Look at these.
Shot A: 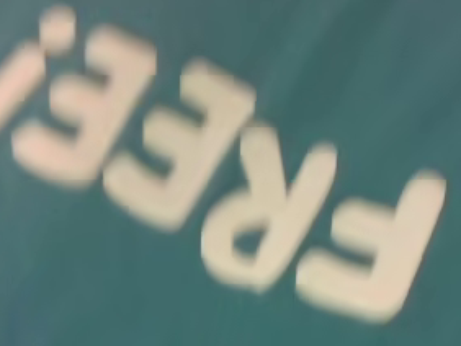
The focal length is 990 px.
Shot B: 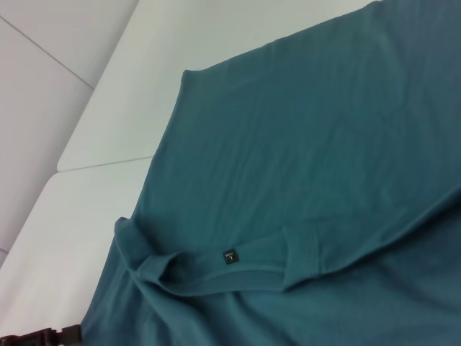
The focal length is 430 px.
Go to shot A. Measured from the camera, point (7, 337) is 32.1 cm away.
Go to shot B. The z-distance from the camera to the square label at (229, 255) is 44.6 cm.
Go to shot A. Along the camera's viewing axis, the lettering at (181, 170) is 32.9 cm out.
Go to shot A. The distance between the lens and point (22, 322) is 32.1 cm.
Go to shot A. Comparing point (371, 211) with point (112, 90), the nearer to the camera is point (371, 211).
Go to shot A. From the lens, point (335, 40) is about 33.4 cm away.
